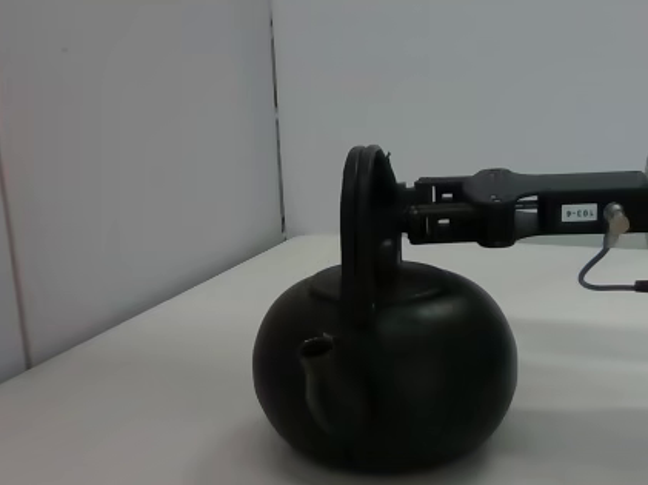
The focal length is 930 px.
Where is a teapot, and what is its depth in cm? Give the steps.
Position in the image: (384, 356)
Edge pixels: (263, 410), (450, 272)
Size in the image = sqrt((450 - 263)^2 + (410 - 272)^2) = 232 px
Physical size ≈ 11.3 cm
Depth = focal length * physical size / size in the image = 930 * 11.3 / 232 = 45.3 cm
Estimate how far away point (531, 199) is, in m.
0.442
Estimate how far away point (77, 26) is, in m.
0.649
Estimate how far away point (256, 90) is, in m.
0.882
